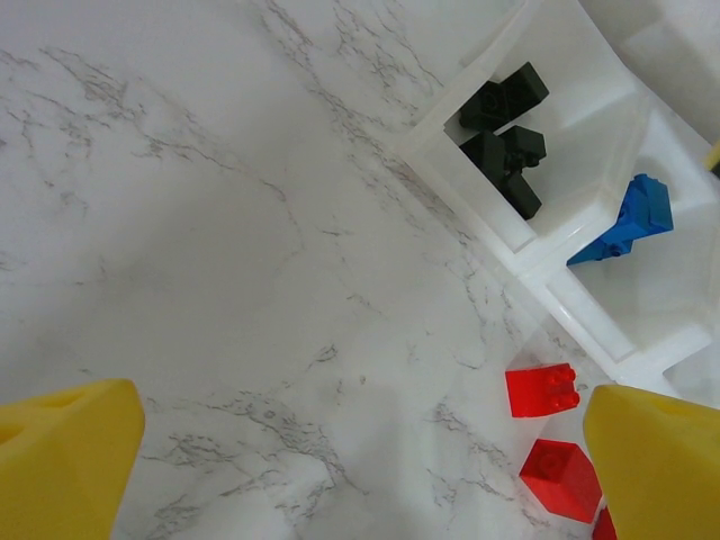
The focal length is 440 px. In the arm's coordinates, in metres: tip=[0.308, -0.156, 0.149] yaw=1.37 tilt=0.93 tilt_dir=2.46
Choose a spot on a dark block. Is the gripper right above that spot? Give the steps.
Dark block: at (484, 111)
Where the gripper would land: (209, 395)
Error right in the picture ≈ 0.169 m
Error up in the picture ≈ 0.203 m
Picture right, in the arm's axes = (cos(yaw), sin(yaw)) = (cos(1.37), sin(1.37)) = (0.199, 0.980)
Picture up, in the arm's axes = (-sin(yaw), cos(yaw)) = (-0.980, 0.199)
Move = error right × picture right + error up × picture up = 0.169 × (0.199, 0.980) + 0.203 × (-0.980, 0.199) = (-0.165, 0.206) m
New position = tip + move = (0.308, -0.156) + (-0.165, 0.206) = (0.143, 0.050) m
Distance to move = √((-0.165)² + 0.206²) = 0.264 m
Lined up (within 0.02 m)? 0.264 ≥ 0.02, so no
